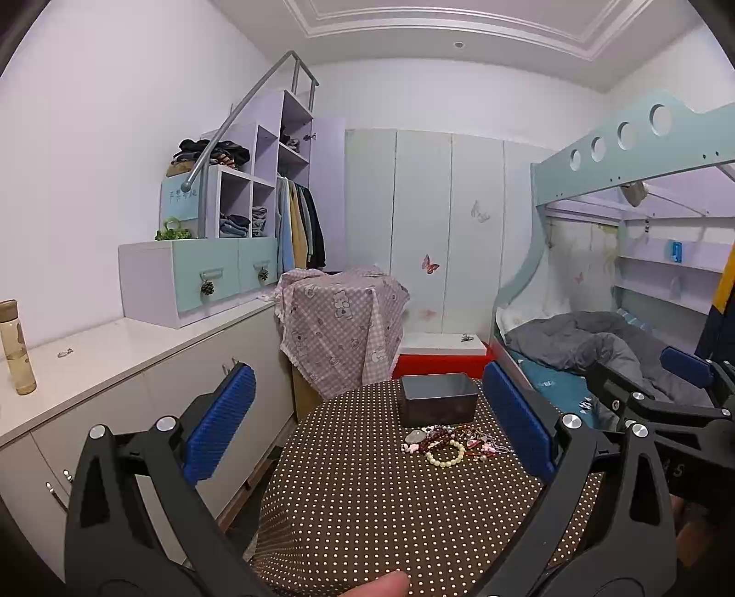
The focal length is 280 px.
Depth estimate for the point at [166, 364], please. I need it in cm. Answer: Somewhere near 59.0 centimeters.
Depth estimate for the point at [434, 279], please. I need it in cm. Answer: Somewhere near 192.6 centimeters.
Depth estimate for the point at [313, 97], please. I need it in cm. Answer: Somewhere near 173.7 centimeters.
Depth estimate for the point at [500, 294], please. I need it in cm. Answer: Somewhere near 185.6 centimeters.
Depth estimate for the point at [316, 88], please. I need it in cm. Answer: Somewhere near 182.2 centimeters.
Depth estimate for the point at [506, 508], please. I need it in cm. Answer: Somewhere near 25.8 centimeters.
